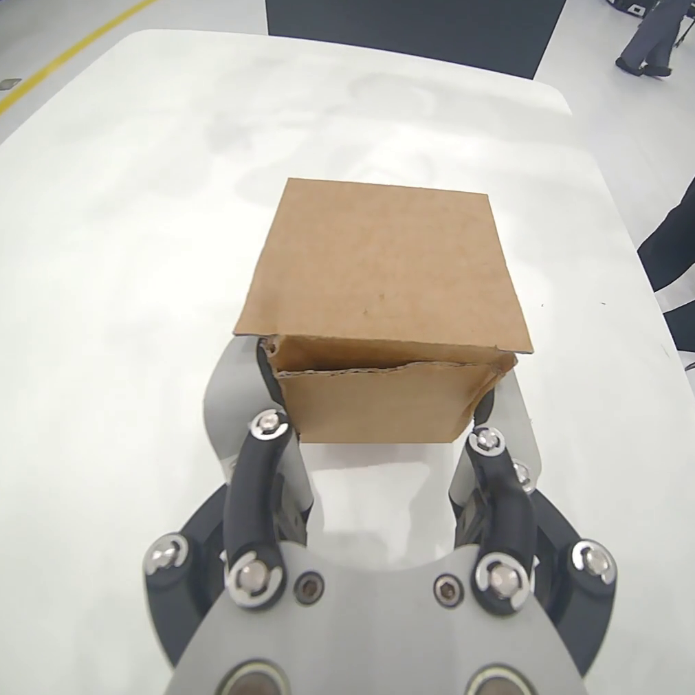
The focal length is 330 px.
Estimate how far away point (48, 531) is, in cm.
14.7
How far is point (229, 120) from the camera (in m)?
0.314
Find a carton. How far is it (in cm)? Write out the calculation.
Location: (379, 280)
Opposite edges: (243, 306), (527, 327)
Size in pixels = sqrt((527 - 243)^2 + (327 - 306)^2) = 285 px
True size: about 8.1 cm
Depth = focal length * true size / size in pixels = 330 * 8.1 / 285 = 9.4 cm
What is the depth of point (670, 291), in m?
1.298
